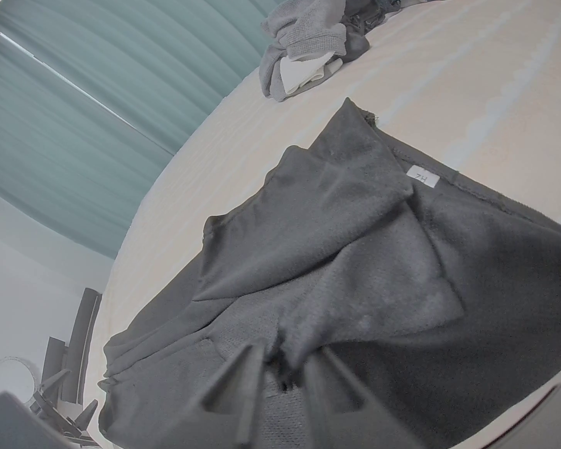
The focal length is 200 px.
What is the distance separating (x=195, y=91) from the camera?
1198 mm

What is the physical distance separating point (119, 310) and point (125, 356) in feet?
0.852

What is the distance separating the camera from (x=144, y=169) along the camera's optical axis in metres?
1.444

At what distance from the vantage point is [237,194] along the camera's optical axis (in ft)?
0.807

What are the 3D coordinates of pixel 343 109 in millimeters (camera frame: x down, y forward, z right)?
(-98, 152, 53)

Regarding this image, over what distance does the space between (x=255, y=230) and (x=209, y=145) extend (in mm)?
449

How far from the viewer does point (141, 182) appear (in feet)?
4.931

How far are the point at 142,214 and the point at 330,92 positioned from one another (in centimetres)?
94.8

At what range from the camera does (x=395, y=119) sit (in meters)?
0.139

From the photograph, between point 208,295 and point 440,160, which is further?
point 208,295

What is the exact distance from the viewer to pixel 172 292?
23.0cm

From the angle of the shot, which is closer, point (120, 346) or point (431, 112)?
point (431, 112)

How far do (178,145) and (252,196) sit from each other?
5.123 feet

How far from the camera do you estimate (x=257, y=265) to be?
14.1cm

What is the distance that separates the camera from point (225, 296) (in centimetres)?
16.1

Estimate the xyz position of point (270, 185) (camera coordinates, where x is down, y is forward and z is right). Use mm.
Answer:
(-35, 181, -9)

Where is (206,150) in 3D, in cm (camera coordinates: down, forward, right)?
(-20.4, 51.6, -20.2)

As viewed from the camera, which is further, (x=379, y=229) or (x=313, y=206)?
(x=313, y=206)

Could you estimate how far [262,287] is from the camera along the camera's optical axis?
0.139m

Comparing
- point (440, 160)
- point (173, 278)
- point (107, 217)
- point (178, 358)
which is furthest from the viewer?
point (107, 217)

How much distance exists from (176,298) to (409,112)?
0.309 metres

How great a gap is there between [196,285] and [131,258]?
0.549 m

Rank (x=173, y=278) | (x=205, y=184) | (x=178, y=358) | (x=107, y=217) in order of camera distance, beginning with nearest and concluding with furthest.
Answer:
1. (x=178, y=358)
2. (x=173, y=278)
3. (x=205, y=184)
4. (x=107, y=217)
